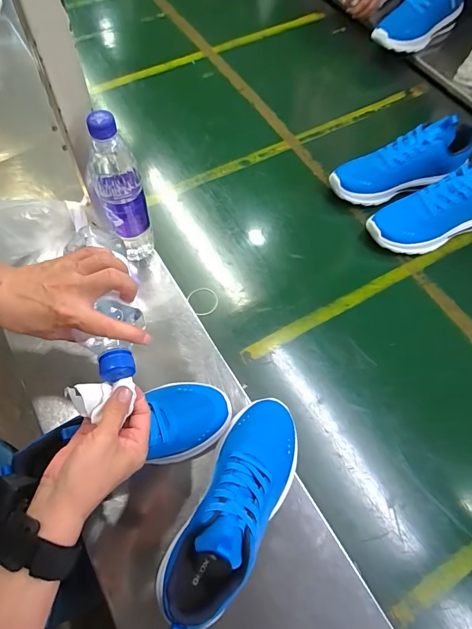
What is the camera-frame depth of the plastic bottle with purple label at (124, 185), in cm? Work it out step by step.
Edge pixels: (91, 111), (141, 260)
Physical size across the view ≈ 22.4 cm
Size in the image = √((141 − 91)² + (260 − 111)²) = 157 px
Focal length ≈ 360 px
Depth = focal length × physical size / size in the image = 360 × 22.4 / 157 = 51.4 cm
